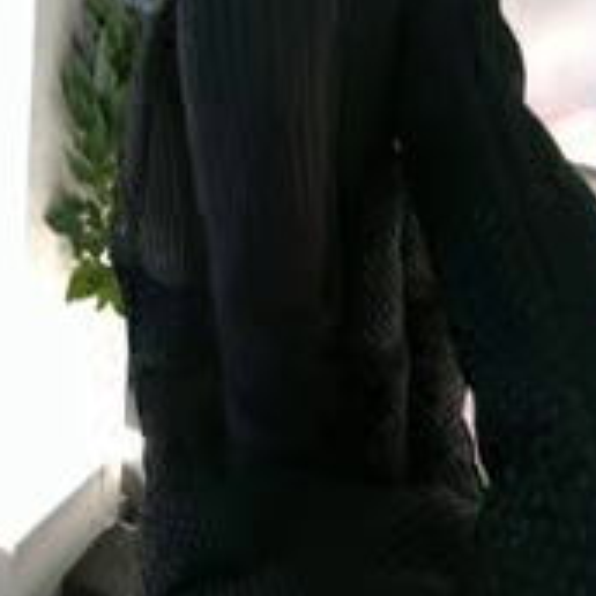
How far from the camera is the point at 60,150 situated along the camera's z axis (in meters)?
2.348

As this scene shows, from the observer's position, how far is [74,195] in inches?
96.25

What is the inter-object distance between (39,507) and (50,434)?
0.804 ft

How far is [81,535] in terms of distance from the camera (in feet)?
9.016

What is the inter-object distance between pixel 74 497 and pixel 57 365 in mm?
543

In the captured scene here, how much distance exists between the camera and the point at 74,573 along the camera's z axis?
2.673 metres

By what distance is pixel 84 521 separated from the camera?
2.770 metres

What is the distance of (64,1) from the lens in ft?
7.421

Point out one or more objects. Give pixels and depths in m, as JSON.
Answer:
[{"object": "leafy plant", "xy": [95, 143], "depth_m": 2.393}]

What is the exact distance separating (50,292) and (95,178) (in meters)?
0.464

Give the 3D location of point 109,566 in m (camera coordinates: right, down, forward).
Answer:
(-1.278, 1.023, 2.732)

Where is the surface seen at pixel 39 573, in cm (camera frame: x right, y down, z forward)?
(-158.0, 94.9, 248.2)

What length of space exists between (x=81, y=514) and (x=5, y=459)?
0.550 meters

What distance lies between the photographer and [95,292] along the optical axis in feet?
8.175

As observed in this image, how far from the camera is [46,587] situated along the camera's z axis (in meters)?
2.536
